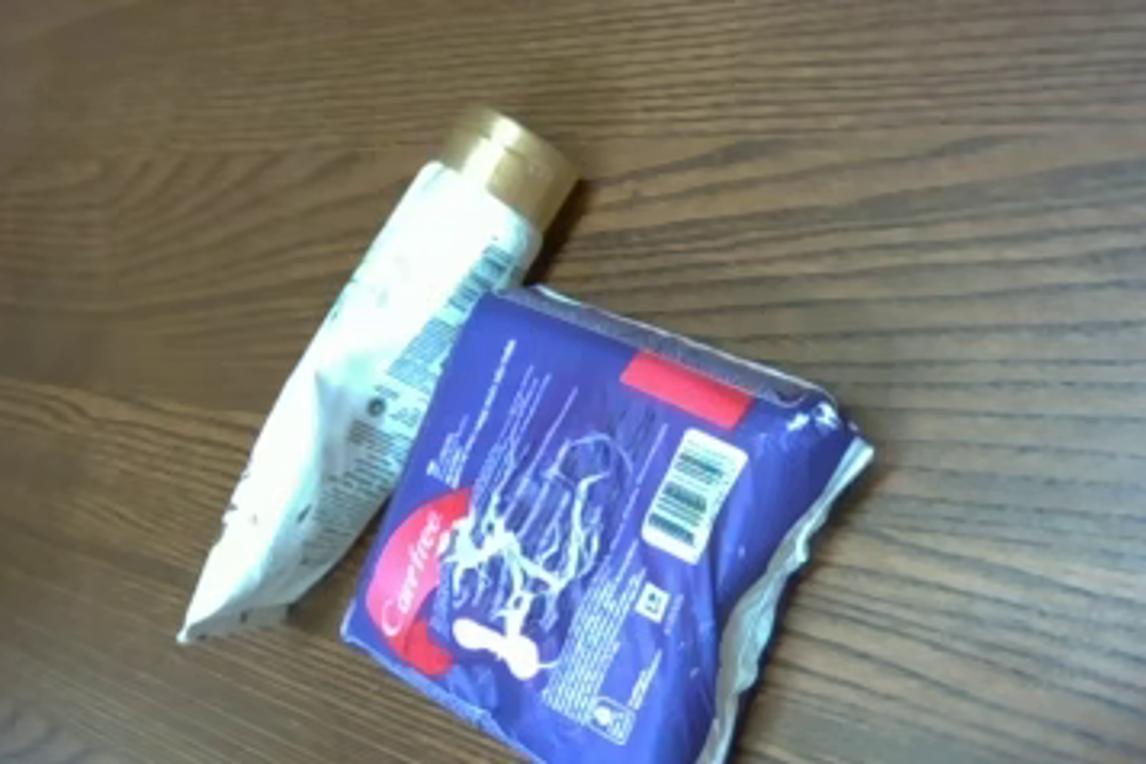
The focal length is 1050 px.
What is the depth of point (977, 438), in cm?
29.6
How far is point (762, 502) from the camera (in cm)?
27.5
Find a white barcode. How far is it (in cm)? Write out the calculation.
Pixel: (704, 470)
Edges: (664, 551), (717, 442)
Size in pixels = √((717 - 664)² + (551 - 442)²) = 121 px
Real size ≈ 3.3 cm
Depth = focal length × real size / size in pixels = 1050 × 3.3 / 121 = 28.6 cm
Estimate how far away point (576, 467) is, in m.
0.296
